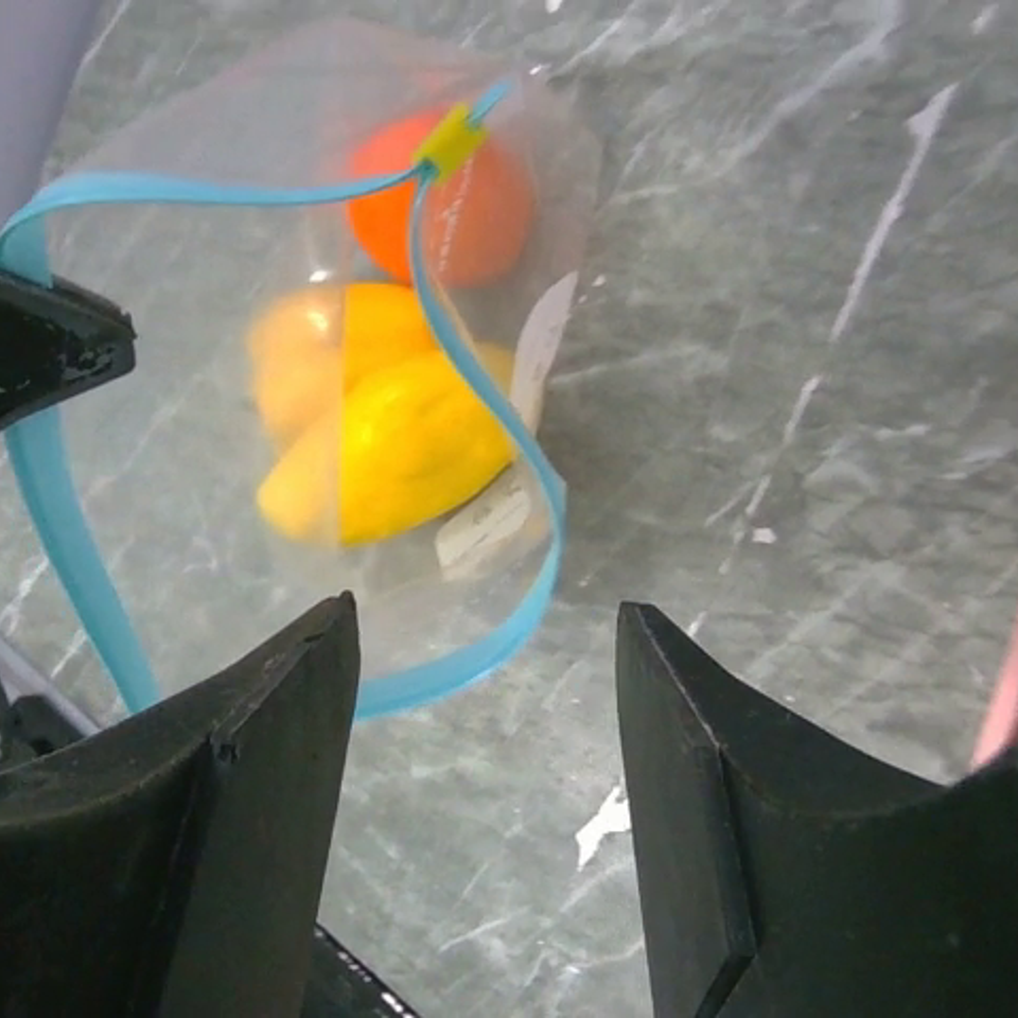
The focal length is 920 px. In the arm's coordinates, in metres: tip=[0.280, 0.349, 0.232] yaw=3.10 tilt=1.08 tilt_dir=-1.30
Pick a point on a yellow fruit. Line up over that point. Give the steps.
Yellow fruit: at (397, 457)
Spot straight below the gripper: (807, 619)
Gap right in the picture ≈ -0.126 m
Gap up in the picture ≈ 0.059 m
Picture right, in the arm's axes = (cos(yaw), sin(yaw)) = (cos(3.10), sin(3.10)) = (-0.999, 0.042)
Picture up, in the arm's axes = (-sin(yaw), cos(yaw)) = (-0.042, -0.999)
Move = gap right * picture right + gap up * picture up = -0.126 * (-0.999, 0.042) + 0.059 * (-0.042, -0.999) = (0.123, -0.064) m
Goal = tip + move = (0.280, 0.349) + (0.123, -0.064) = (0.403, 0.285) m
Distance to move = sqrt(0.123^2 + (-0.064)^2) = 0.139 m
Lined up before moving (within 0.02 m)? 0.139 >= 0.02, so no
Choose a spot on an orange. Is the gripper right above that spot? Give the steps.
Orange: at (478, 202)
Spot straight below the gripper: (807, 619)
Gap right in the picture ≈ -0.112 m
Gap up in the picture ≈ 0.167 m
Picture right, in the arm's axes = (cos(yaw), sin(yaw)) = (cos(3.10), sin(3.10)) = (-0.999, 0.042)
Picture up, in the arm's axes = (-sin(yaw), cos(yaw)) = (-0.042, -0.999)
Move = gap right * picture right + gap up * picture up = -0.112 * (-0.999, 0.042) + 0.167 * (-0.042, -0.999) = (0.105, -0.172) m
Goal = tip + move = (0.280, 0.349) + (0.105, -0.172) = (0.385, 0.177) m
Distance to move = sqrt(0.105^2 + (-0.172)^2) = 0.202 m
Lined up (within 0.02 m)? 0.202 >= 0.02, so no
